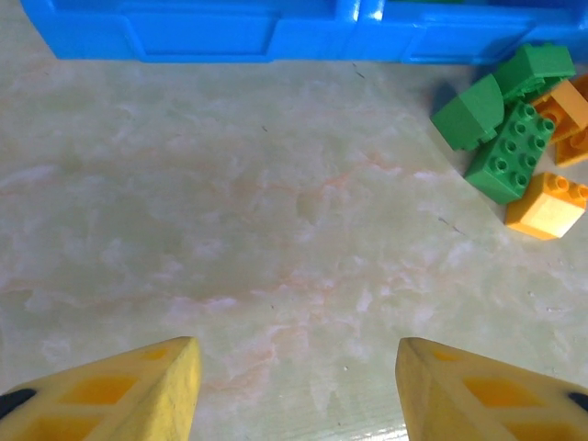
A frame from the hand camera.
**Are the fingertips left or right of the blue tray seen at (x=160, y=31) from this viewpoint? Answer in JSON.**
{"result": "right"}

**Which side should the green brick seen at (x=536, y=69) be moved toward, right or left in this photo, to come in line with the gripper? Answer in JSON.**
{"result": "left"}

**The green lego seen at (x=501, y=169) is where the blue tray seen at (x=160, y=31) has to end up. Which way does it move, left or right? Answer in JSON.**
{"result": "right"}

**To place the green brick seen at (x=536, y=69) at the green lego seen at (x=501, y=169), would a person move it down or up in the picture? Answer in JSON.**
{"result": "down"}

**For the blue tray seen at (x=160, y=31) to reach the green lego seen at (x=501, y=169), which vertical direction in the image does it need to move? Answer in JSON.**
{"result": "down"}

